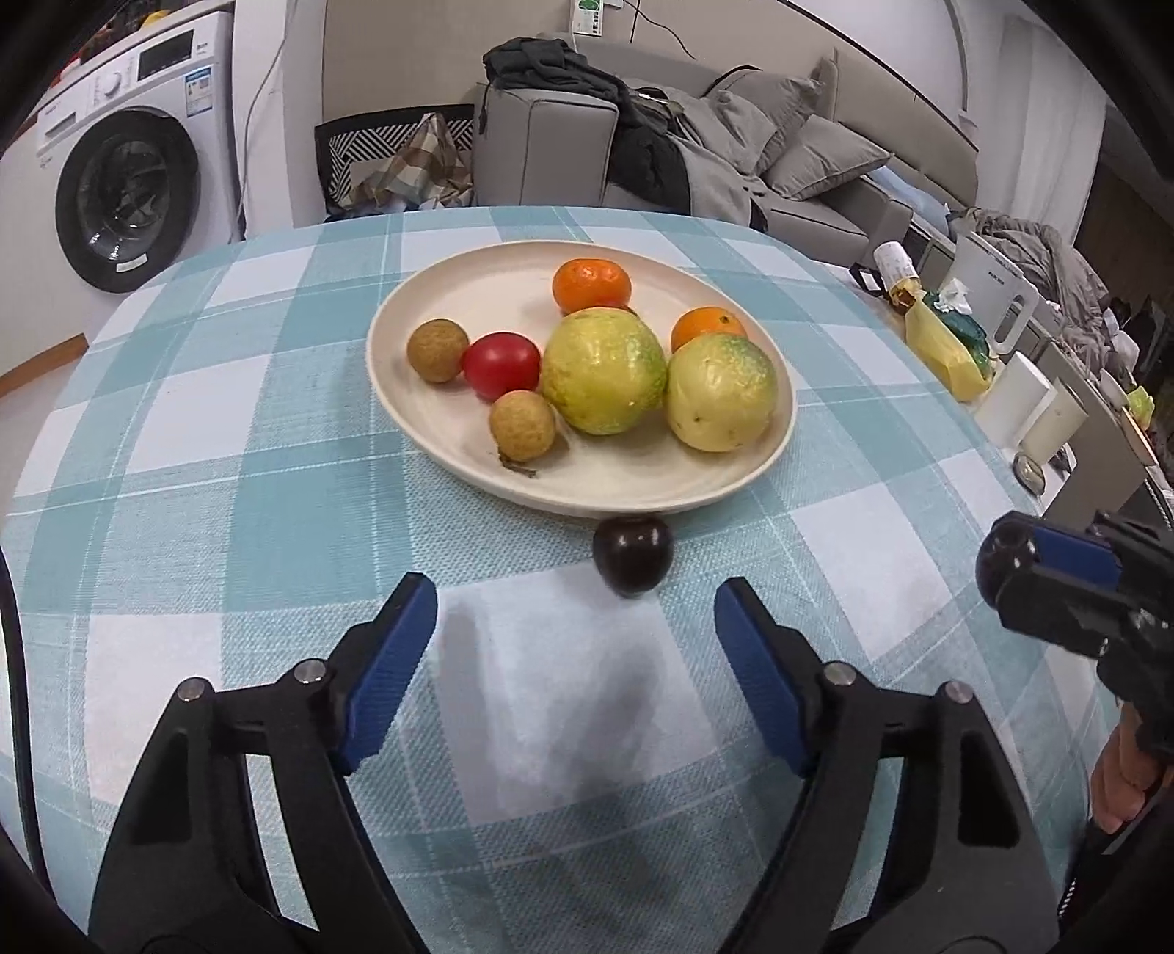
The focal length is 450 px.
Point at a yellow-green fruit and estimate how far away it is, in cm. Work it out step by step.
Position in the image: (605, 369)
Opposite edges: (561, 322), (643, 413)
Size in pixels = √((643 - 561)² + (413 - 322)²) = 122 px
Real size ≈ 5.4 cm
Depth = focal length · real size / size in pixels = 450 · 5.4 / 122 = 19.9 cm
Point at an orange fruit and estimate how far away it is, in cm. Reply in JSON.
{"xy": [706, 319], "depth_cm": 24.3}
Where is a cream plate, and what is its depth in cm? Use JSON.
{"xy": [495, 286], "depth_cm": 28.5}
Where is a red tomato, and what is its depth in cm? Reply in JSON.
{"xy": [503, 362], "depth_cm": 20.8}
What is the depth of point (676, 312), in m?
0.295
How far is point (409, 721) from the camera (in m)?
0.128
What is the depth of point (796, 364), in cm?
30.2
